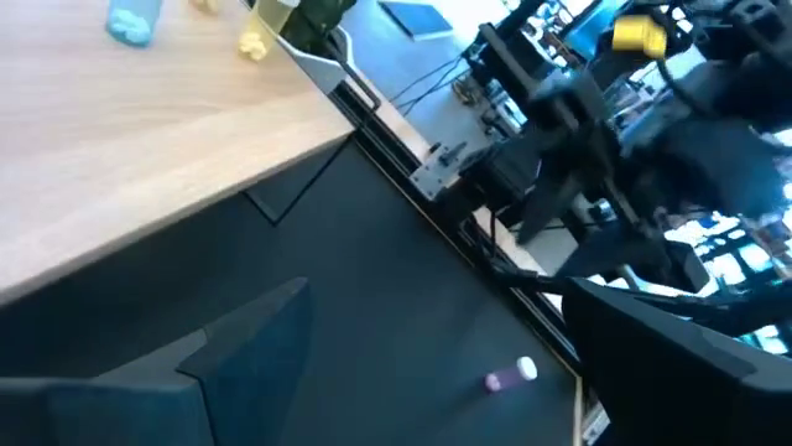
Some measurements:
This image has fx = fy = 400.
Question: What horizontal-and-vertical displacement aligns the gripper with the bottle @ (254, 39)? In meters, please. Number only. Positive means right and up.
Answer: -0.122, 0.087

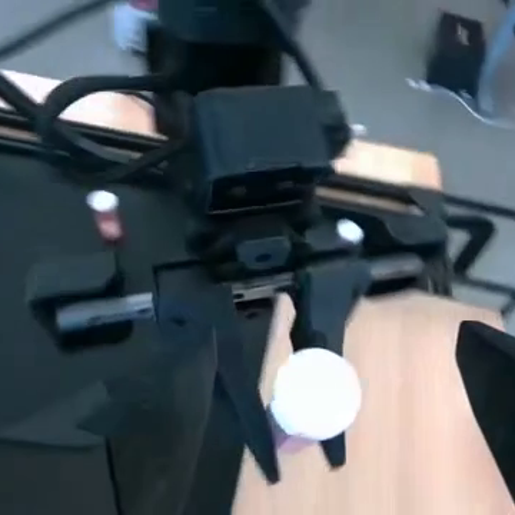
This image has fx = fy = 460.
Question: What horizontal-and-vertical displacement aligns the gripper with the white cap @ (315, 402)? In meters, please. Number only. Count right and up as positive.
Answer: -0.003, -0.032

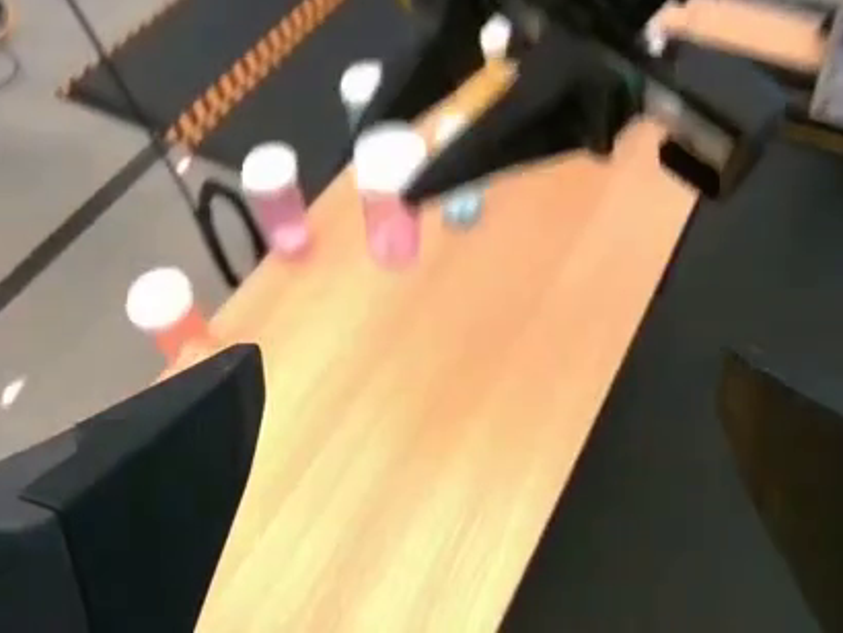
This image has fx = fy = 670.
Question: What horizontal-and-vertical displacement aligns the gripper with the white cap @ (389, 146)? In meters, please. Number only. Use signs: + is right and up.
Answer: -0.024, 0.016

